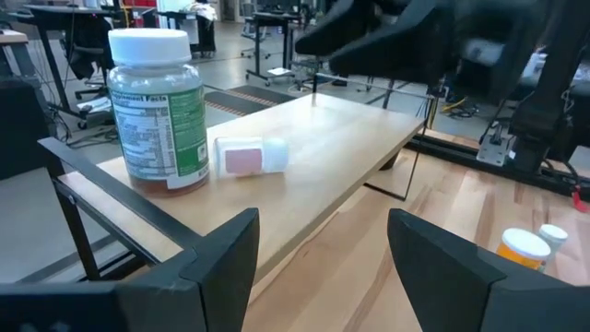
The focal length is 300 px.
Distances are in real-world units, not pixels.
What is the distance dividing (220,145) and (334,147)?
0.450ft

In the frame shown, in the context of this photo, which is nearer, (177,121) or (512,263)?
(512,263)

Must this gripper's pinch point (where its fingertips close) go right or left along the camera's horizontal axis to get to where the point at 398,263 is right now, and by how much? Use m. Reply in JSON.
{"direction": "right", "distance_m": 0.023}

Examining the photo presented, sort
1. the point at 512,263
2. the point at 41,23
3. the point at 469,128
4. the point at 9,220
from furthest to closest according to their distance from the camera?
the point at 469,128, the point at 41,23, the point at 9,220, the point at 512,263

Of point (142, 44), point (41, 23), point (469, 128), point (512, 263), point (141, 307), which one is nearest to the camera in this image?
point (141, 307)

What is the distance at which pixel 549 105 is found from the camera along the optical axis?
512mm

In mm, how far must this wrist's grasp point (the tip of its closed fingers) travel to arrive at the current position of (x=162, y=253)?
118

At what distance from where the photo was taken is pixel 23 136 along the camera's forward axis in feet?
6.227

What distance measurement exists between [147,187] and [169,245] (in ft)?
0.205

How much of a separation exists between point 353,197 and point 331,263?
0.160 m

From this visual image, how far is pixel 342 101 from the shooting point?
502mm

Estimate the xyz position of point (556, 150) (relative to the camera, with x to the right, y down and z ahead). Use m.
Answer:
(0.489, -0.034, 0.558)

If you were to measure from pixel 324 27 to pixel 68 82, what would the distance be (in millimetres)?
3934

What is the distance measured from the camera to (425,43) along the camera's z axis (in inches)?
7.82

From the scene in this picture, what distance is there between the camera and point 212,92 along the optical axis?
3775 mm

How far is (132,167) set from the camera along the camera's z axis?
21.9 centimetres

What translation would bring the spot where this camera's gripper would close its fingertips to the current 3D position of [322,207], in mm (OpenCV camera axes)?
(9, 10, 122)

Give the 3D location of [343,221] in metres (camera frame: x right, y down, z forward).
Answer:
(0.069, 0.079, 0.449)

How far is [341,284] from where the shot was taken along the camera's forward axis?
13.66 inches

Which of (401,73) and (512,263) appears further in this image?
(401,73)

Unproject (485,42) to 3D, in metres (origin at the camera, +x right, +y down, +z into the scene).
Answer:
(0.115, -0.077, 0.180)

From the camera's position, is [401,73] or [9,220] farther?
[9,220]

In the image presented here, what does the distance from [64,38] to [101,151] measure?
1.368 meters

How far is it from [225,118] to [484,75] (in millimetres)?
2964

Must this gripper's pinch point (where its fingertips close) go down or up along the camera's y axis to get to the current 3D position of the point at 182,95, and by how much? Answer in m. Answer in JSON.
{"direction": "up", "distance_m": 0.069}

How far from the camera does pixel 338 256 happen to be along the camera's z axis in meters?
0.385

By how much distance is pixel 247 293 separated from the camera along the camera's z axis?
0.090m
